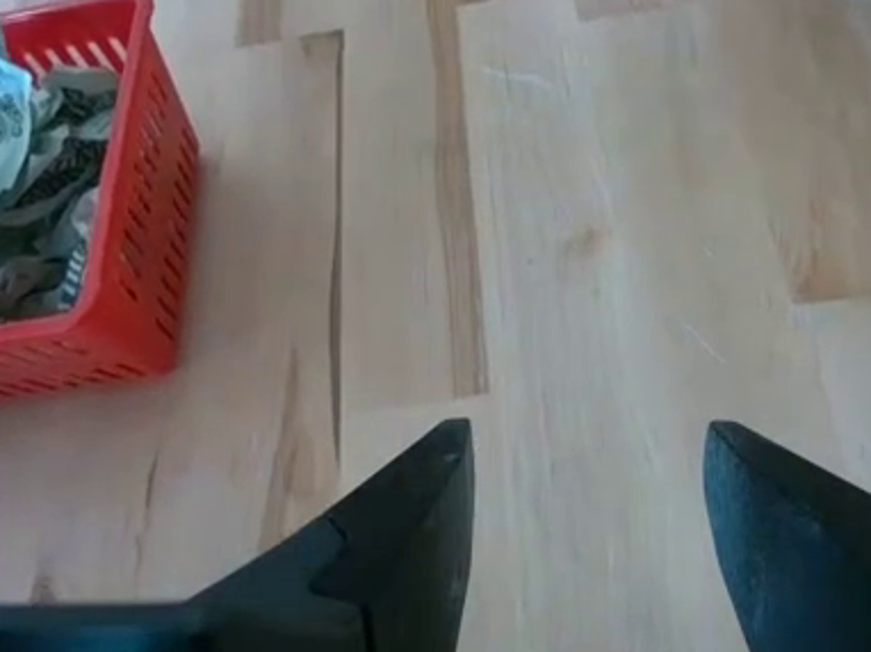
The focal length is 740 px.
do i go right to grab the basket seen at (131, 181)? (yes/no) No
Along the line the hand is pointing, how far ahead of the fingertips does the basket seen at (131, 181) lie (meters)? 0.101 m from the fingertips.
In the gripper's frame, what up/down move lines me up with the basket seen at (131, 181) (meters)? Move the gripper 0.024 m up.
